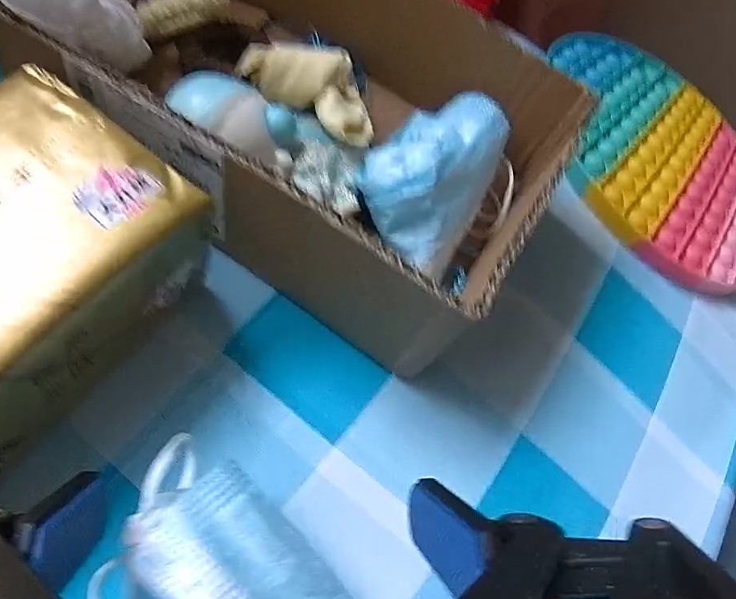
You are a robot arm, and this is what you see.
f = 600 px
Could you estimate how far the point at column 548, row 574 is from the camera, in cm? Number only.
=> 7.7
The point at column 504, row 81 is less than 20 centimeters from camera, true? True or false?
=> False
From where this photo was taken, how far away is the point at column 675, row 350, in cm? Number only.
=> 28.3
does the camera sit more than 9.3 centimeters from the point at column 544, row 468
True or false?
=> True
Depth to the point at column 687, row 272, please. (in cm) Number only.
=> 29.8
